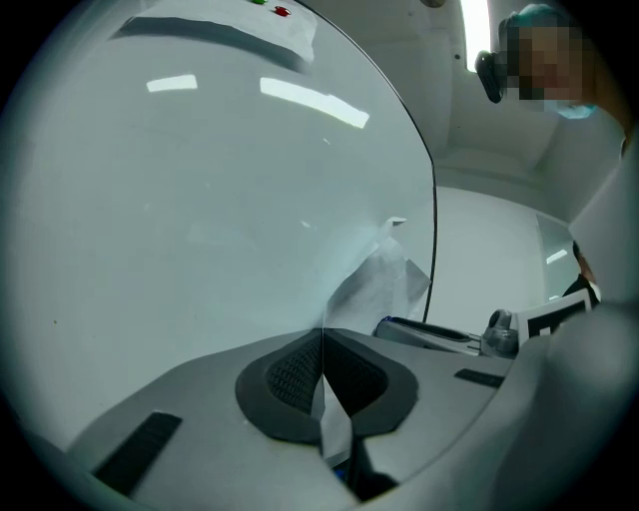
Input: Depth comparison between the paper at pixel [384, 285] and the spot at [456, 269]: which is farther? Reply in plain English.
Output: Of the paper at pixel [384, 285] and the spot at [456, 269], the one sitting further away is the spot at [456, 269].
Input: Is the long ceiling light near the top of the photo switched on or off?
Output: The ceiling light is switched on.
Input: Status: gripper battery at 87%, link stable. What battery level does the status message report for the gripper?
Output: The gripper battery is at 87%.
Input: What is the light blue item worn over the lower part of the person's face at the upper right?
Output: A face mask
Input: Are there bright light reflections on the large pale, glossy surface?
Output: Yes, bright reflections are visible on the glossy surface.
